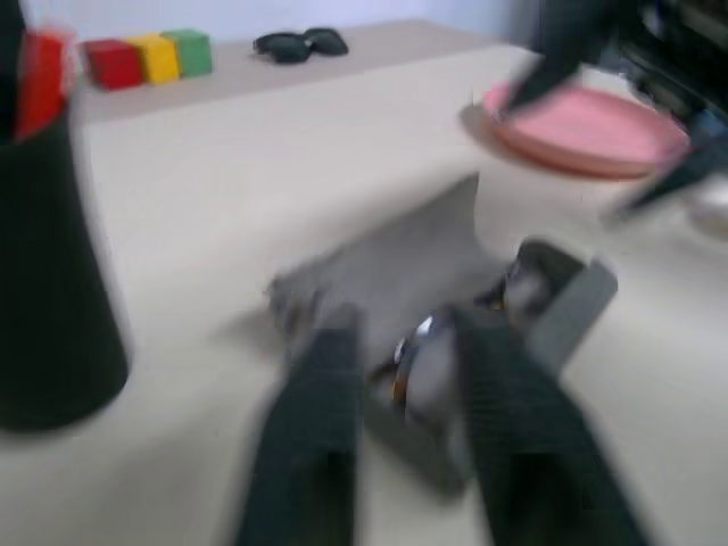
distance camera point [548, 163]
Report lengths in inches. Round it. 15
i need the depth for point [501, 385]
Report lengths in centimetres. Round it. 7
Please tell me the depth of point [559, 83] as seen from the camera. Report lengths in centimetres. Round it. 20
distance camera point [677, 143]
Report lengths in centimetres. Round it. 42
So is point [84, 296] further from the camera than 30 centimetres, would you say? No.
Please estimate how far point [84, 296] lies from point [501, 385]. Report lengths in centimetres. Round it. 14
